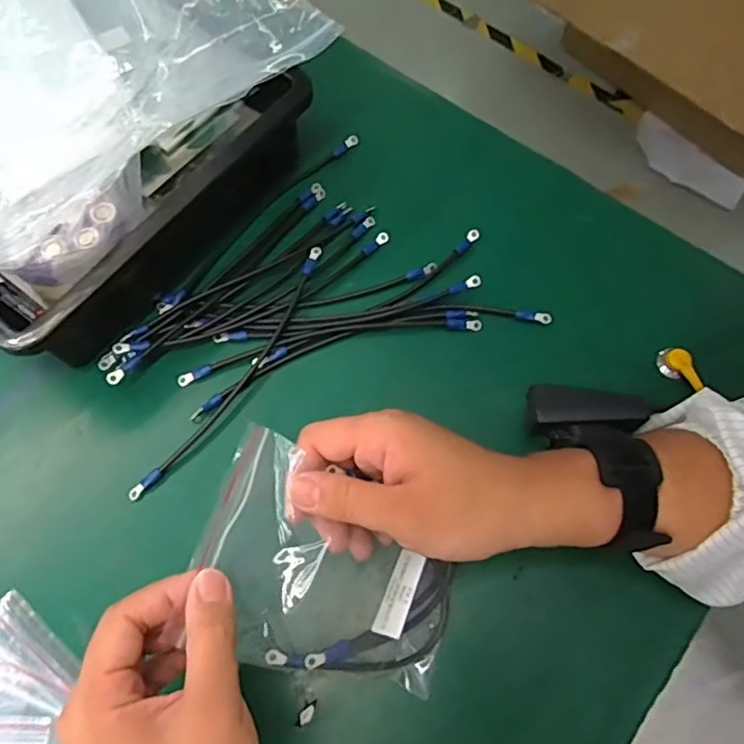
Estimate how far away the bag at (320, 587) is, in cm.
34.6
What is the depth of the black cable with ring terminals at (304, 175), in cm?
48.8
